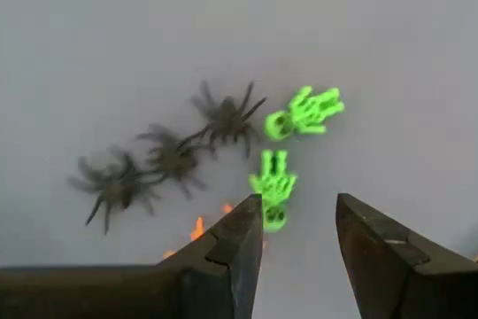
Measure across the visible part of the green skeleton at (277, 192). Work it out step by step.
Actual size ≈ 3.5 cm
Opposite edges: (264, 149), (286, 221)
Size in the image = √((286 - 264)² + (221 - 149)²) = 75 px
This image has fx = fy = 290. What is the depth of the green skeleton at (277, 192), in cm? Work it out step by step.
Depth = focal length × actual size / size in the image = 290 × 3.5 / 75 = 13.5 cm
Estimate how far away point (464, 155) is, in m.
0.14
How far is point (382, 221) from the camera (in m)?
0.08
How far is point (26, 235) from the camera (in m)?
0.12
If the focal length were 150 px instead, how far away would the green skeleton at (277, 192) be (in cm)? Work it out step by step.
Depth = focal length × actual size / size in the image = 150 × 3.5 / 75 = 7.0 cm
